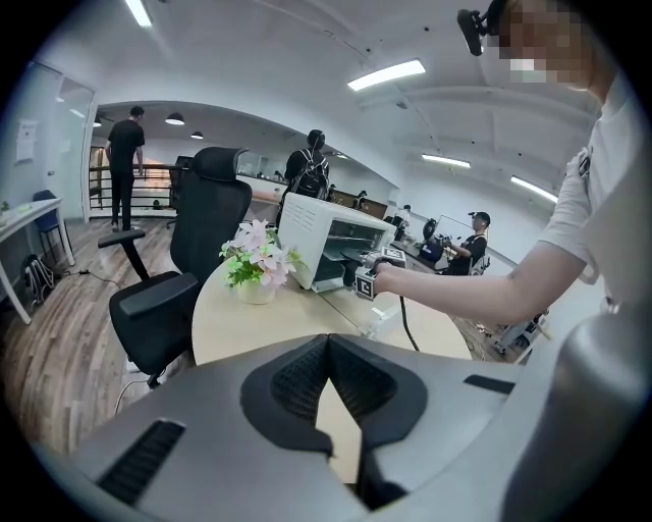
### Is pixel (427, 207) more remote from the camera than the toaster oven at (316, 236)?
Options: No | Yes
Yes

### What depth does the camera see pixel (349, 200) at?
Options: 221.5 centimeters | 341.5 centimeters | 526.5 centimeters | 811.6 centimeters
526.5 centimeters

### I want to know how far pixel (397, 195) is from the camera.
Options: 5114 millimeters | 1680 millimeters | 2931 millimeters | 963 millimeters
5114 millimeters

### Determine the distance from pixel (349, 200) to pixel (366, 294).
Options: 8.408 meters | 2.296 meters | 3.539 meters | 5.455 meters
5.455 meters

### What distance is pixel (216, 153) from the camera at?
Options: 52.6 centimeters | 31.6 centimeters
52.6 centimeters

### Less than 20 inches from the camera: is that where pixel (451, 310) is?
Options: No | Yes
Yes

